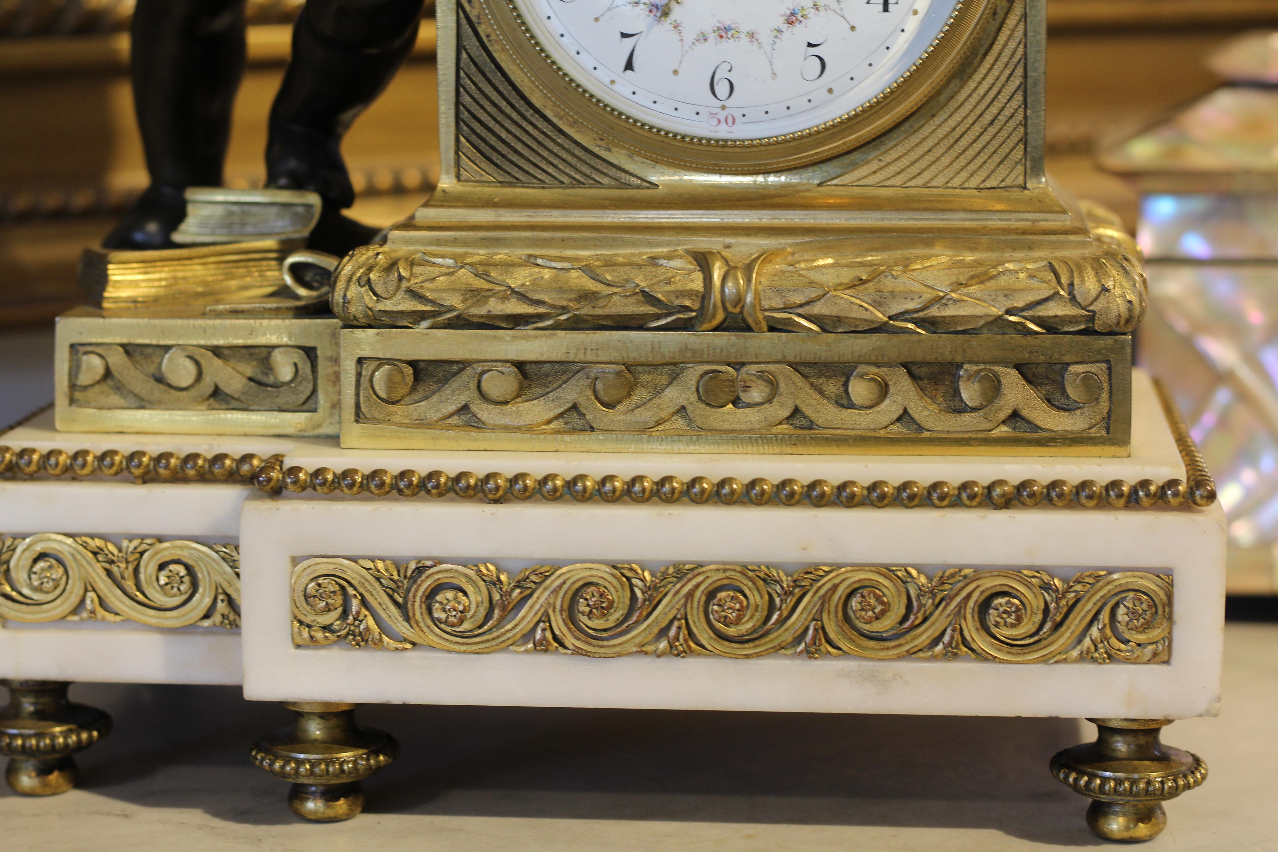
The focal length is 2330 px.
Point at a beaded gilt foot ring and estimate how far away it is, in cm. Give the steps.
Position in the image: (1127, 777)
Edges: (1052, 773), (1205, 779)
Apparent size = √((1205 - 1052)² + (779 - 773)²) = 153 px
Actual size ≈ 2.8 cm
Depth = focal length × actual size / apparent size = 2330 × 2.8 / 153 = 42.6 cm
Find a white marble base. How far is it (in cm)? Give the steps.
Position in the image: (747, 544)
Edges: (248, 583), (1222, 583)
Apparent size = 1222 - 248 = 974 px
Actual size ≈ 17.4 cm
Depth = focal length × actual size / apparent size = 2330 × 17.4 / 974 = 41.6 cm
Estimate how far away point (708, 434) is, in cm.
42.7
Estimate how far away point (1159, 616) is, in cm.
41.3
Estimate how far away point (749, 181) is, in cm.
44.7
